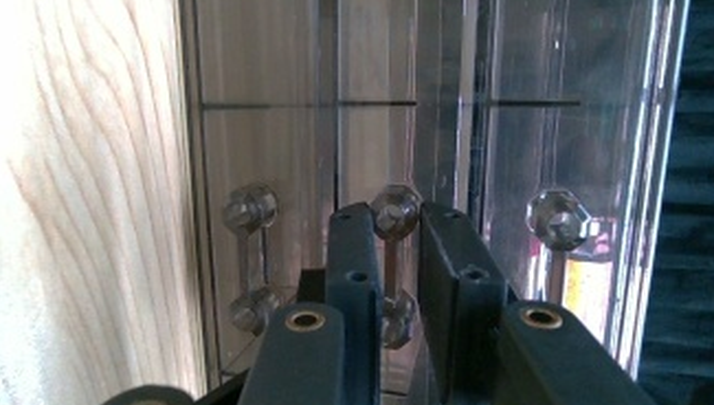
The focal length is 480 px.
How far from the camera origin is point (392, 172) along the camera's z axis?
0.097 meters

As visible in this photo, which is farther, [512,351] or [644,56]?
[644,56]

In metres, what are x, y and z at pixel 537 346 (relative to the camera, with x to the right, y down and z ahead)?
(0.024, 0.019, 0.062)

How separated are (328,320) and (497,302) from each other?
0.087ft

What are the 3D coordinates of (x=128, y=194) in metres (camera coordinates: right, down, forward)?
(-0.048, -0.002, 0.101)

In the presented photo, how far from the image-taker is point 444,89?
104 millimetres

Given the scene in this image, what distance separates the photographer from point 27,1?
76 mm

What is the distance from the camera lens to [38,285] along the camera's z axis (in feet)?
0.263

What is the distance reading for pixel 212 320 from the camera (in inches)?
5.01

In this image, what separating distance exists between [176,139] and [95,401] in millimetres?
60

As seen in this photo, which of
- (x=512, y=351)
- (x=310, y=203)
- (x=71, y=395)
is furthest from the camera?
(x=310, y=203)

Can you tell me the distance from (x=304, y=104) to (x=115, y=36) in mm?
40

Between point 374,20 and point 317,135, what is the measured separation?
0.091 feet

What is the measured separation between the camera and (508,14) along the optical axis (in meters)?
0.098

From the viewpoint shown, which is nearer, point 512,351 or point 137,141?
point 512,351

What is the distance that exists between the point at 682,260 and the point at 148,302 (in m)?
1.956

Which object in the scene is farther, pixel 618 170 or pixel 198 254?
pixel 198 254

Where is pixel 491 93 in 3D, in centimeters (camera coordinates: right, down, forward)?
(2.8, -2.3, 10.2)

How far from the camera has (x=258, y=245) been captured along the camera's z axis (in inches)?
4.45

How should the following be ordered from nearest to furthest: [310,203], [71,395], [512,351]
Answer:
[512,351] → [71,395] → [310,203]

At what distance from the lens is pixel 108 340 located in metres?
0.097

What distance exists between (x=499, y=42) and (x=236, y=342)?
0.098 metres

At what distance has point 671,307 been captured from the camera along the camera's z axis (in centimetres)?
169.6
